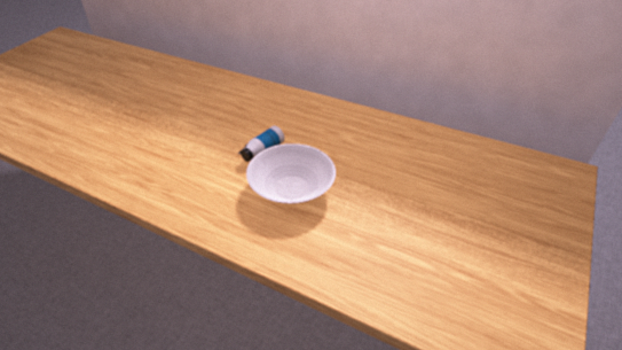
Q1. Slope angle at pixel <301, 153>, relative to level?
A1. Around 47 deg

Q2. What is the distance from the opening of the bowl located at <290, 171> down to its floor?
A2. Around 48mm

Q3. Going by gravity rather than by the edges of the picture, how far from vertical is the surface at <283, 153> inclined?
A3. Around 43 deg

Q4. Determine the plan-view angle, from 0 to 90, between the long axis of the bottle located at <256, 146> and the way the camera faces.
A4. Around 39 deg

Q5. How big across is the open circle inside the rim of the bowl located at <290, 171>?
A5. Around 176mm

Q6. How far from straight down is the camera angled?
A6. Around 48 deg

